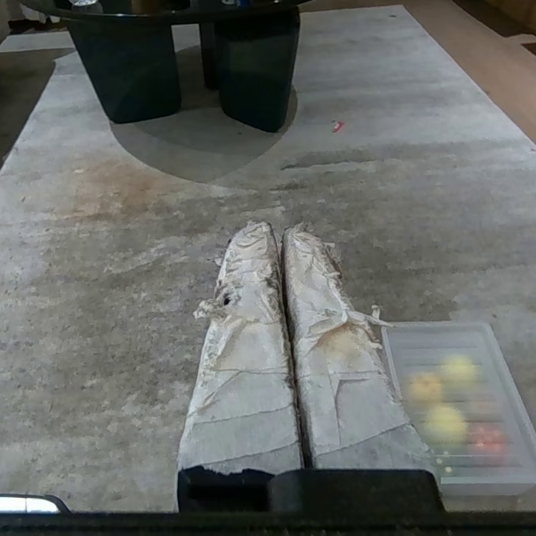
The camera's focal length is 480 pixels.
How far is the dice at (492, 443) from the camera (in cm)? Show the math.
Real span ≈ 5.9 cm
Endpoints: (466, 441), (508, 445)
Span in pixels = sqrt((508 - 466)^2 + (445 - 441)^2) = 42 px
Distance = focal length * real span / span in pixels = 480 * 5.9 / 42 = 67.4 cm
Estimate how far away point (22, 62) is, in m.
1.934
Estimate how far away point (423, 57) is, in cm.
177.3
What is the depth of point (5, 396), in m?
0.858
